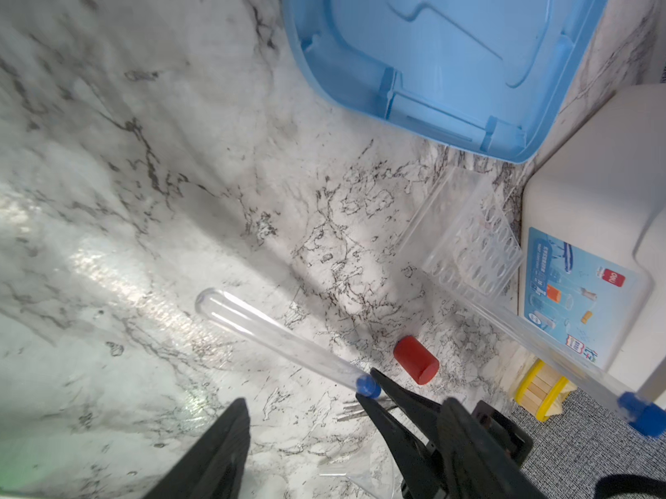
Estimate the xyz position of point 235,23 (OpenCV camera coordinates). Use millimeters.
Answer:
(-39, -87, 118)

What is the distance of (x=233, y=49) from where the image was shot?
4.75 inches

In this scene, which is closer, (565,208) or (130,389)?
(130,389)

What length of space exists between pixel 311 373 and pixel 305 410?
0.140 ft

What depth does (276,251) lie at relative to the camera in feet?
0.554

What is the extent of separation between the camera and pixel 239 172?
0.462 feet

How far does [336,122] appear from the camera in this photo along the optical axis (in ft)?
0.512

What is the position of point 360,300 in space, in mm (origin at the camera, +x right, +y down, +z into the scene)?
(23, 39, 225)

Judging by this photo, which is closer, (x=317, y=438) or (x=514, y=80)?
(x=514, y=80)

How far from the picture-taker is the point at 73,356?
0.136m

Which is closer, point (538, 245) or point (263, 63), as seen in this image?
point (263, 63)

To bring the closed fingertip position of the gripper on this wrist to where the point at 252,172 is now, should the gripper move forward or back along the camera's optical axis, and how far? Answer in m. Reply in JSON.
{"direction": "forward", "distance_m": 0.051}

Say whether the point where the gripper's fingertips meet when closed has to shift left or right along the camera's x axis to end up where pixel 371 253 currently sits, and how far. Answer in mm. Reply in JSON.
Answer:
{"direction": "right", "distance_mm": 28}

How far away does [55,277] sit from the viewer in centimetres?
12.1

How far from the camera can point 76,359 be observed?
13.7 centimetres

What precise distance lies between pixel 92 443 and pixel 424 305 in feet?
0.861

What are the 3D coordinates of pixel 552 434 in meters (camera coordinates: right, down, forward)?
(0.585, 0.461, 0.710)

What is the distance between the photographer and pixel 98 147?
112 mm

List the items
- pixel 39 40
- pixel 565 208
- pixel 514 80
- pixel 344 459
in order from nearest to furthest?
pixel 39 40, pixel 514 80, pixel 565 208, pixel 344 459

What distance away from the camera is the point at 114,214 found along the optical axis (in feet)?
0.401

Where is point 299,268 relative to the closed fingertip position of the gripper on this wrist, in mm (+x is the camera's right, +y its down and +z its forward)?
(-23, -41, 90)

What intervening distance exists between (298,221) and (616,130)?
327 mm

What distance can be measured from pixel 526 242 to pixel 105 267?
37.6 cm

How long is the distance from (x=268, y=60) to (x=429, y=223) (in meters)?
0.145

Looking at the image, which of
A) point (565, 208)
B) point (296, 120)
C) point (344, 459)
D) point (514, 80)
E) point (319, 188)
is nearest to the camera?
point (296, 120)

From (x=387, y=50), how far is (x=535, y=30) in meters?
0.135

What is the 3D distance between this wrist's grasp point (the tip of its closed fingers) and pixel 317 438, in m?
0.221
